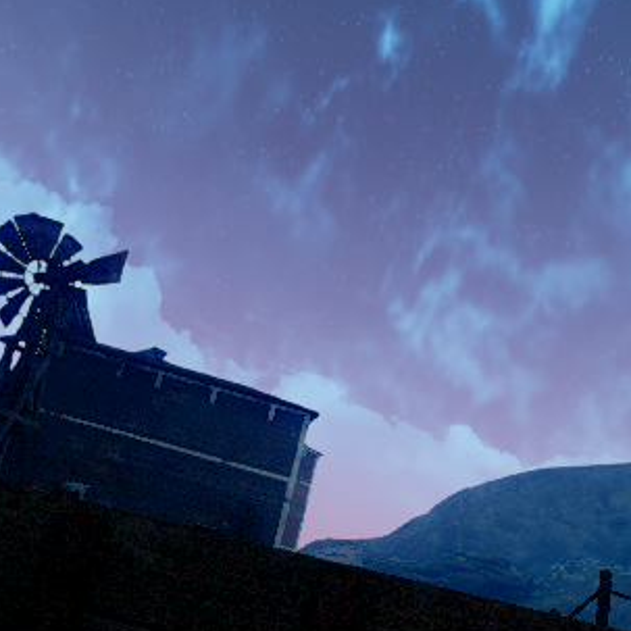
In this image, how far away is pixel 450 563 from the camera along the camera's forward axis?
53.6 m

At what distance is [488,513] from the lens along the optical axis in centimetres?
7173

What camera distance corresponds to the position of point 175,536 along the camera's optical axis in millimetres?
1537

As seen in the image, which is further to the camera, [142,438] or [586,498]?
[586,498]

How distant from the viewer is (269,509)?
18.4 m

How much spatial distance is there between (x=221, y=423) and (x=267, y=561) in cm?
1785

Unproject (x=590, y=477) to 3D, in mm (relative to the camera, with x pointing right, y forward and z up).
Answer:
(30586, 75467, -18307)

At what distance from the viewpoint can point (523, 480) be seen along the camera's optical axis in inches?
3012

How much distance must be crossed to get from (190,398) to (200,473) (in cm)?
221

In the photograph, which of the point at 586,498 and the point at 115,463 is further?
the point at 586,498

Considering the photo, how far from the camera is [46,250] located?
14.8 meters

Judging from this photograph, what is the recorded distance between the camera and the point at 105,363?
18843 mm

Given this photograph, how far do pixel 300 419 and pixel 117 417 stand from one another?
5.32 metres

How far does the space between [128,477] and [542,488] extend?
65671 mm

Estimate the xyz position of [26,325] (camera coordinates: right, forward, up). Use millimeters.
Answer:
(-6104, 13670, -214)

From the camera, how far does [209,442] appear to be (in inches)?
735

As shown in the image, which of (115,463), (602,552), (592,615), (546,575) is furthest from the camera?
(602,552)

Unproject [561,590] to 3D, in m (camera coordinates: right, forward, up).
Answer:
(19.91, 53.65, -22.39)

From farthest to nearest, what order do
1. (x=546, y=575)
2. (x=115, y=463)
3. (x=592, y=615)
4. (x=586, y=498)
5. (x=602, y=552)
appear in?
(x=586, y=498) → (x=602, y=552) → (x=546, y=575) → (x=592, y=615) → (x=115, y=463)

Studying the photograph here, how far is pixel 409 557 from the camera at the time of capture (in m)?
66.0

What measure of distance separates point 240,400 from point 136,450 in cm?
333

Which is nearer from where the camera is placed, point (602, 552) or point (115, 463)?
point (115, 463)

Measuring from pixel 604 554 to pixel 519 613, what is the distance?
7011cm
